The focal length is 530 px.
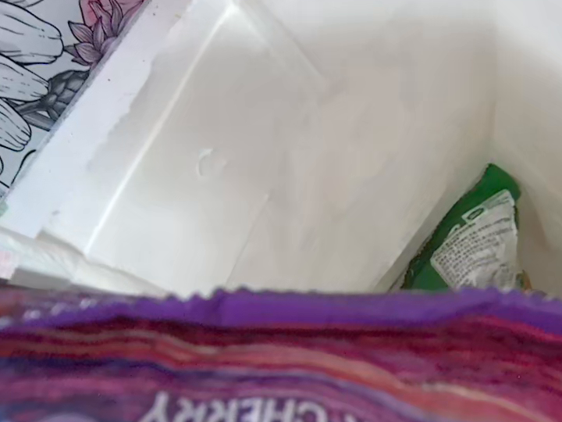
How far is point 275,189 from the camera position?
180 mm

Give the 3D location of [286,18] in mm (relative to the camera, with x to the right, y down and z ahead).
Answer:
(2, -47, 151)

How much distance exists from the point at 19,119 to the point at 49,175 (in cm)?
8.8

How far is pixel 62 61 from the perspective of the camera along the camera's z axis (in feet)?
1.882

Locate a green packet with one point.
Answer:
(479, 231)

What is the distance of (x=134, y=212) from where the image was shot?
145 millimetres

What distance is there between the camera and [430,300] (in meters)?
0.077

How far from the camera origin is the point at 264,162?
17.1 cm

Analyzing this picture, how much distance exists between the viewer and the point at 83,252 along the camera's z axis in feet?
0.457

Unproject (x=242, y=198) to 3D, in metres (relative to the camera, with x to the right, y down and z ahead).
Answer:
(-0.012, -0.002, 0.171)

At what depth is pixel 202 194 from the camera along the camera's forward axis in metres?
0.159

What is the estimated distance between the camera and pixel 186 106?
145 mm

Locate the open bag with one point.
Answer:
[370, 126]

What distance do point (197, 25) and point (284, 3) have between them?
0.025m
